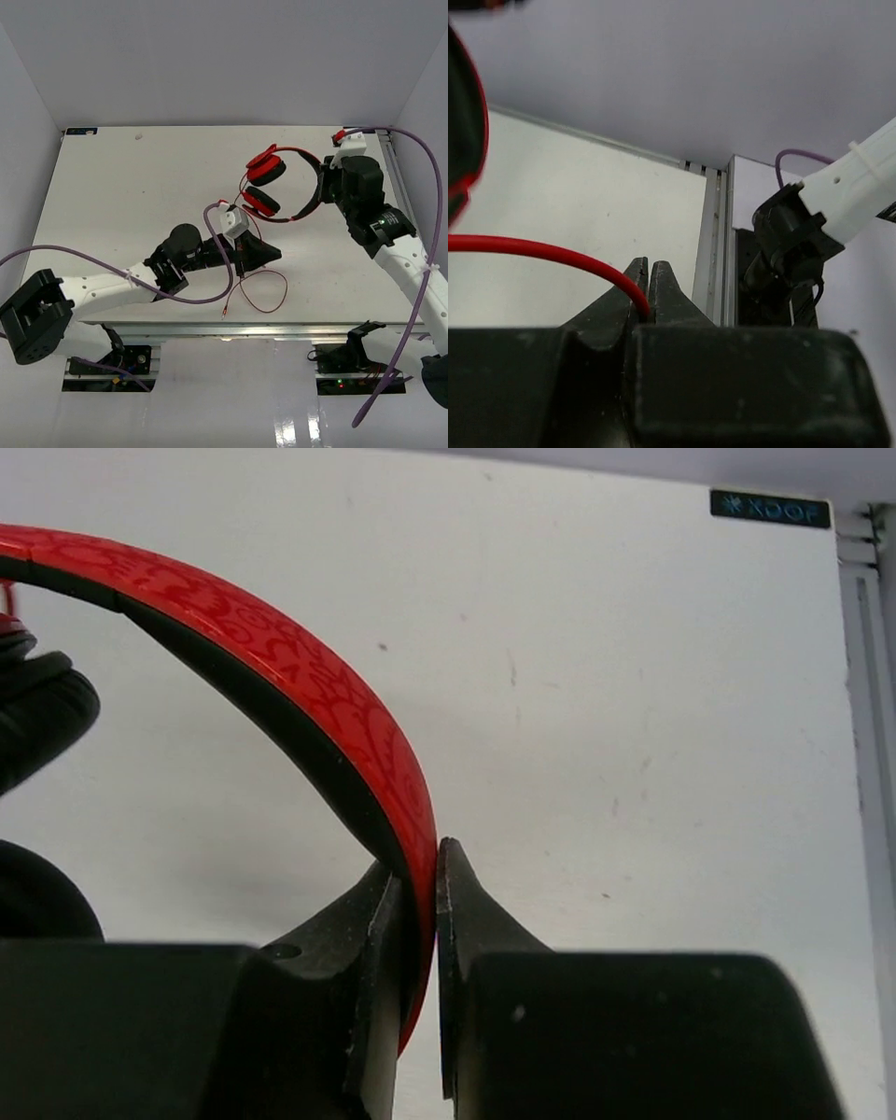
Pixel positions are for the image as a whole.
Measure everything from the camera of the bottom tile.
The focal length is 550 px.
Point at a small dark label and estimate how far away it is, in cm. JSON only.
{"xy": [771, 509], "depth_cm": 50.2}
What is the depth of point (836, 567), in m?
0.483
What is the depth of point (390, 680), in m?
0.448
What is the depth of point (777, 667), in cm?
45.2
